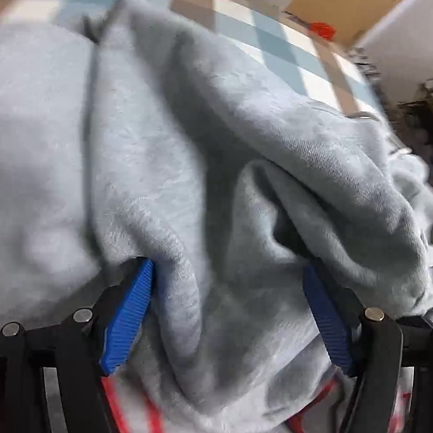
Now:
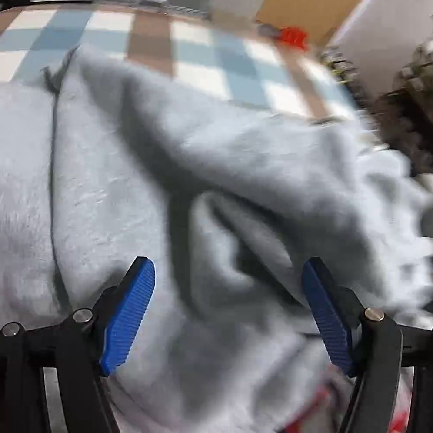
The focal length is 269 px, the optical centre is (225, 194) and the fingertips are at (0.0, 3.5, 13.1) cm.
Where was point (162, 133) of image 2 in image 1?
[215, 91]
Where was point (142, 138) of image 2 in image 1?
[189, 97]
